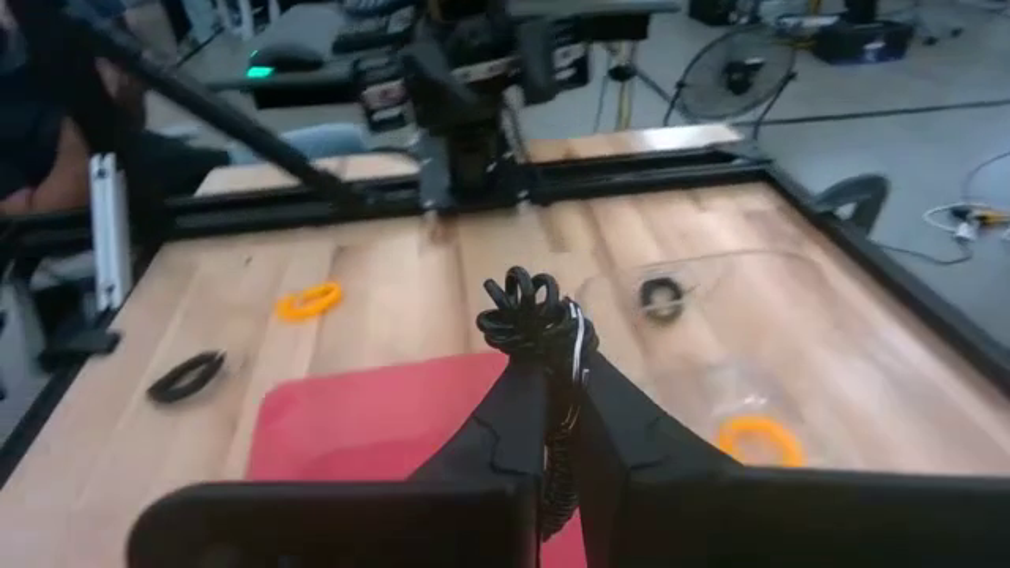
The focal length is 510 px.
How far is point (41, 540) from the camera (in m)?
0.315
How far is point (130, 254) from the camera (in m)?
0.523
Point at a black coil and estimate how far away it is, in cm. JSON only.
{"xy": [545, 332], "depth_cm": 10.9}
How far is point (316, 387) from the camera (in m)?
0.321
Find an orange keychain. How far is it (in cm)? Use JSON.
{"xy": [300, 306], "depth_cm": 47.3}
